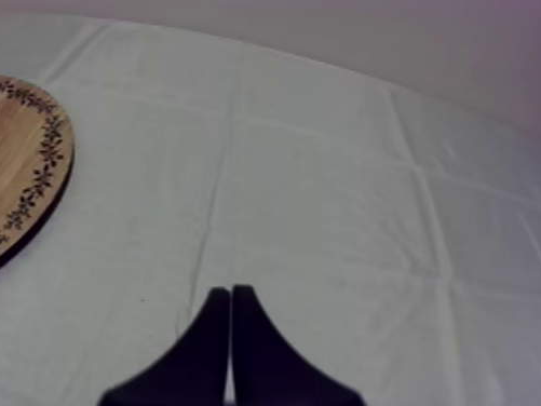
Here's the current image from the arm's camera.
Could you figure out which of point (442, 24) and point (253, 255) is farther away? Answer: Point (442, 24).
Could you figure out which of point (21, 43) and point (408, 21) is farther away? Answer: Point (408, 21).
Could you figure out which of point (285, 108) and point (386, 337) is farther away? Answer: Point (285, 108).
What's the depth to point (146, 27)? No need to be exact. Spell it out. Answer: Fifty-seven centimetres.
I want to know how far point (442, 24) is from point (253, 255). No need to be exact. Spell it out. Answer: Forty-eight centimetres.
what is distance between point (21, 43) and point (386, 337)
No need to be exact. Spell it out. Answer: Fifty-seven centimetres.
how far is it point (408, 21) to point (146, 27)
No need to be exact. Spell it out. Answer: Thirty-nine centimetres.
